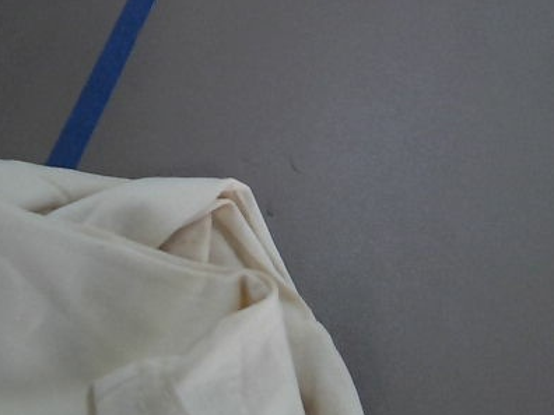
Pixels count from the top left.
### At what distance from the camera does the point at x=267, y=228 appear?
22.9 cm

### At what distance from the camera does the point at x=9, y=10 appear?
23.3 cm

### At what distance from the camera does the point at x=393, y=389 appear?
21.7 cm

